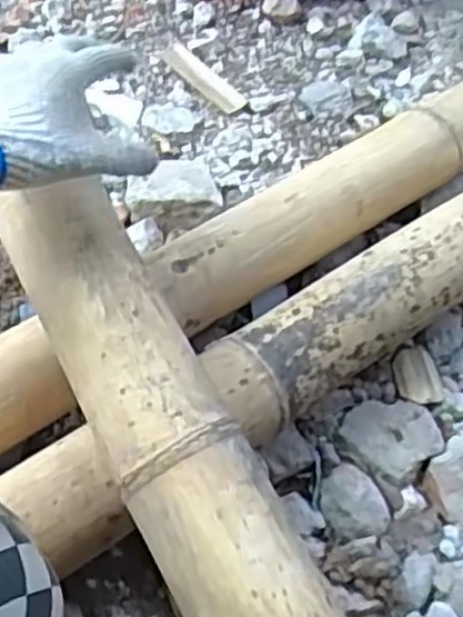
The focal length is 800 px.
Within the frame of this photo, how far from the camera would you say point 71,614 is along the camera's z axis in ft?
2.146

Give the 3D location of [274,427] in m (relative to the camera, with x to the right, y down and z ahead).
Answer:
(0.033, 0.096, 0.678)

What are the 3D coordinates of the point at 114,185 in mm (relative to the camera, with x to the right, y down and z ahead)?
(-126, -134, 854)

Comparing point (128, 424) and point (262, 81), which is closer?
point (128, 424)

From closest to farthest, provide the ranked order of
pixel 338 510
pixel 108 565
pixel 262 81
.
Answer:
pixel 108 565 → pixel 338 510 → pixel 262 81

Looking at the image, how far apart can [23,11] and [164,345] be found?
2.111 ft

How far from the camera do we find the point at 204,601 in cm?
51.1

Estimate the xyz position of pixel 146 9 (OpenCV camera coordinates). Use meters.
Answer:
(-0.113, -0.398, 1.043)

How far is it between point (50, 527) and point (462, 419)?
1.410 ft

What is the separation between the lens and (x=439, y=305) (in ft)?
2.541

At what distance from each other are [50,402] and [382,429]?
0.326 meters

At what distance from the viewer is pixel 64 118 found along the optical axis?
521mm

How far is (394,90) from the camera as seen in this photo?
1.037 m

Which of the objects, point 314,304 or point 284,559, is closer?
point 284,559

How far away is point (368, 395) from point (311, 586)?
12.69 inches

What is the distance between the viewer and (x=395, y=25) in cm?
109.0

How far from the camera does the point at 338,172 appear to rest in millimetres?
799

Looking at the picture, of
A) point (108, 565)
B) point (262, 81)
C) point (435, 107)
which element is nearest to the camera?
point (108, 565)

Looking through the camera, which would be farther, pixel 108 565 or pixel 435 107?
pixel 435 107

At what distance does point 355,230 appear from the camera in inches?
31.61

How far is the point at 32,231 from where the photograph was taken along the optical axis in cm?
57.9

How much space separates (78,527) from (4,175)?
260mm

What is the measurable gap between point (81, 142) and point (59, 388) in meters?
0.213
